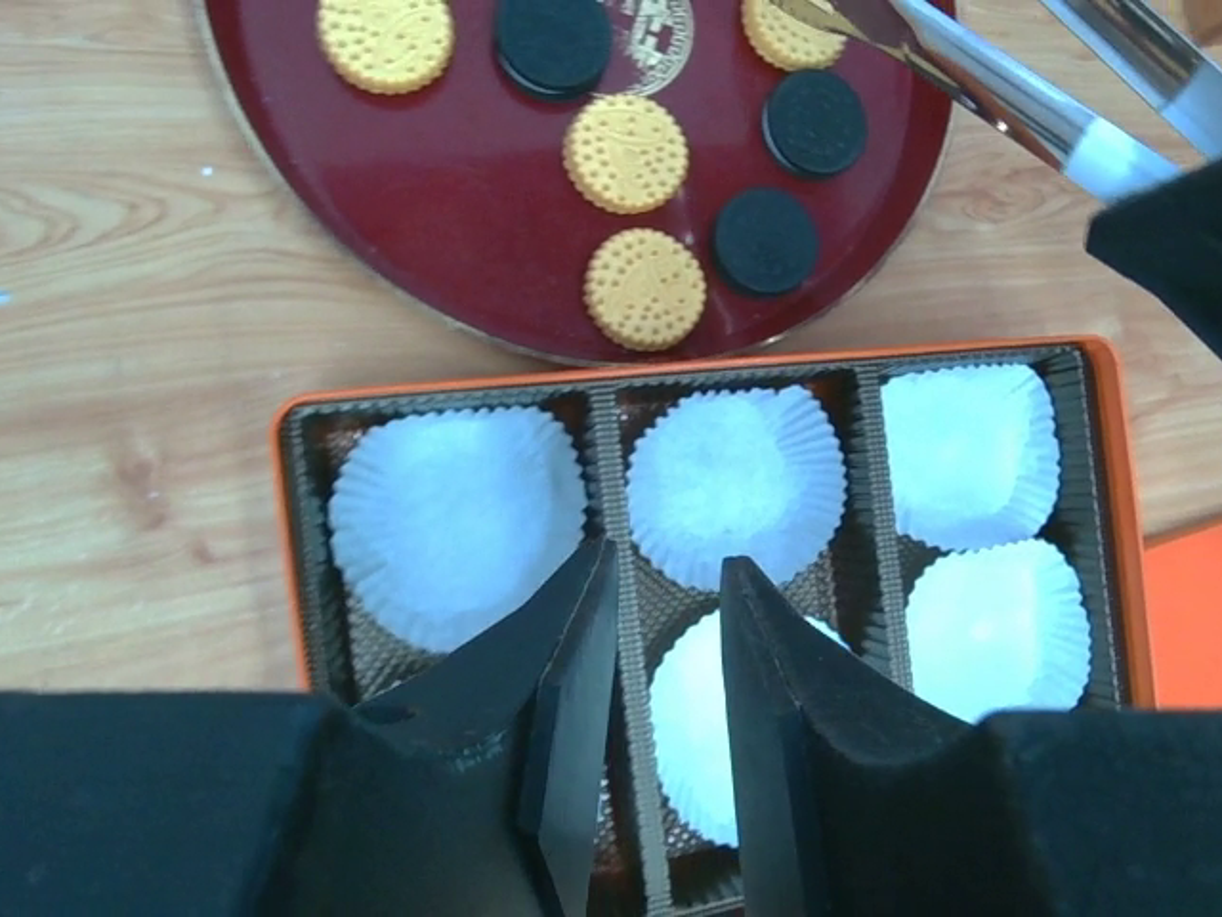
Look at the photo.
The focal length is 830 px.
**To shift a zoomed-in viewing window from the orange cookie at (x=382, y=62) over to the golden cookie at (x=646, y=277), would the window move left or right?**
Right

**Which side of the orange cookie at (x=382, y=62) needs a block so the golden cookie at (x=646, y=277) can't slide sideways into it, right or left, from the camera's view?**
Right

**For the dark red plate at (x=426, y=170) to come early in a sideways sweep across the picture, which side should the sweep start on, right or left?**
Left

